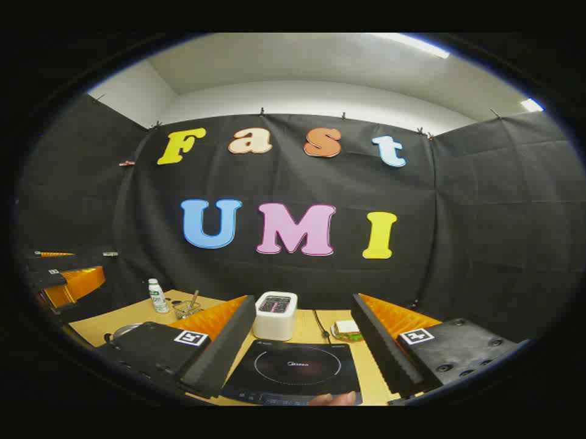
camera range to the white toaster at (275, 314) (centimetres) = 46
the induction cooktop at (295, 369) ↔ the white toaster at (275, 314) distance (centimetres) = 20
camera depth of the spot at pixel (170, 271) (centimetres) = 86
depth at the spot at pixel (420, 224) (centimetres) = 81
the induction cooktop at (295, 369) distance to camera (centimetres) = 29
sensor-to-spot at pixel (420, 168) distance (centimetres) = 82
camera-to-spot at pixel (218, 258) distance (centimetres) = 86
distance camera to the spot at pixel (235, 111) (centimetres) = 94
